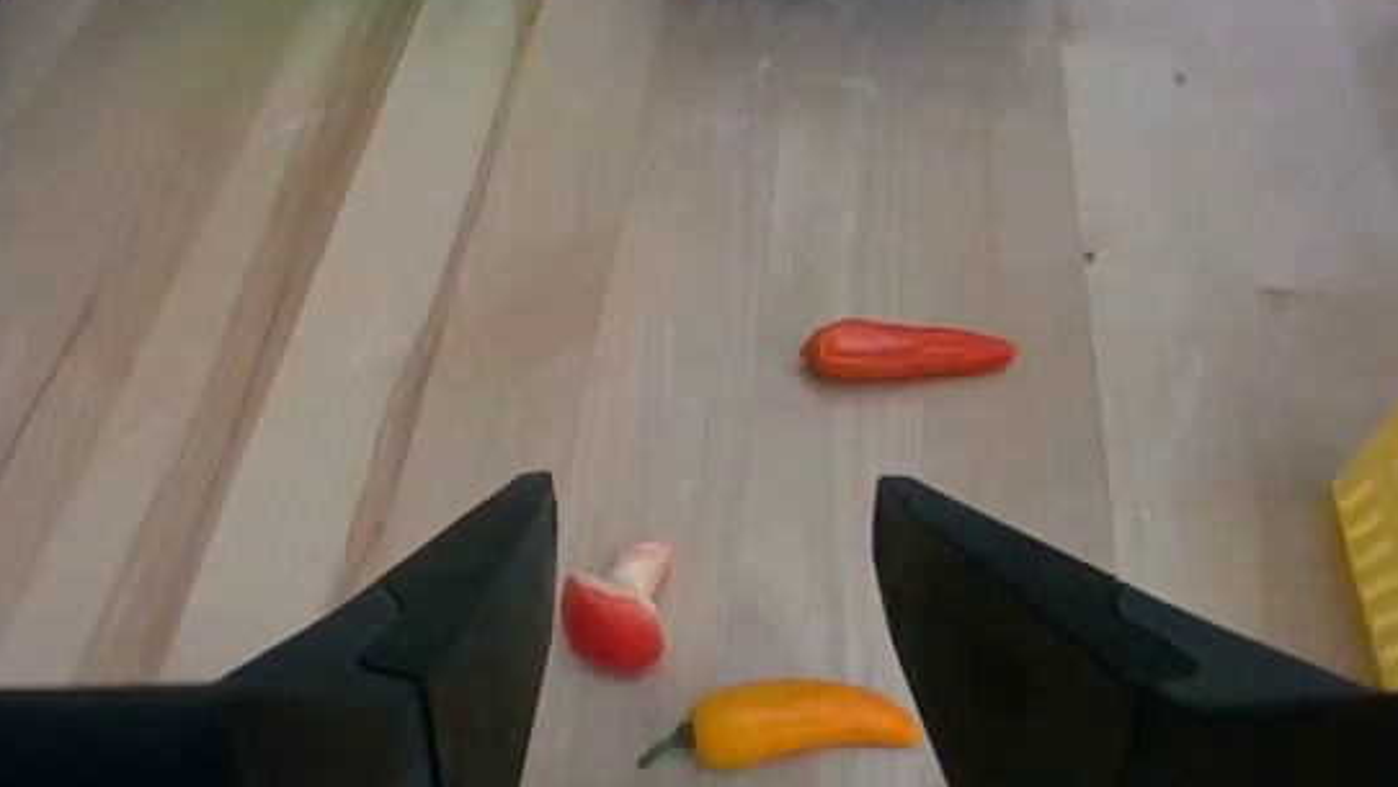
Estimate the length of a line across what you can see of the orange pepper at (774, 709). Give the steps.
Actual span ≈ 1.6 cm
Opposite edges: (771, 679), (781, 758)
Span in the image = √((781 − 771)² + (758 − 679)²) = 80 px
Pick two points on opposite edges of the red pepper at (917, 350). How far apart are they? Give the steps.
Actual span ≈ 5.8 cm
Opposite edges: (800, 350), (1014, 350)
Span in the image = 1014 − 800 = 214 px
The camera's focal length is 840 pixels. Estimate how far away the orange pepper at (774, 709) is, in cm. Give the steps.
Depth = focal length × actual span ÷ span in the image = 840 × 1.6 ÷ 80 = 16.8 cm
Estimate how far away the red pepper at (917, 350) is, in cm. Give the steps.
Depth = focal length × actual span ÷ span in the image = 840 × 5.8 ÷ 214 = 22.8 cm
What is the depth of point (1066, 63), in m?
0.284
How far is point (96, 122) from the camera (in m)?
0.304
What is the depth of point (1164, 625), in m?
0.070
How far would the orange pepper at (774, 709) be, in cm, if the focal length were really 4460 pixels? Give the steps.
Depth = focal length × actual span ÷ span in the image = 4460 × 1.6 ÷ 80 = 89.2 cm
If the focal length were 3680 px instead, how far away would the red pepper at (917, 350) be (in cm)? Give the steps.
Depth = focal length × actual span ÷ span in the image = 3680 × 5.8 ÷ 214 = 99.7 cm
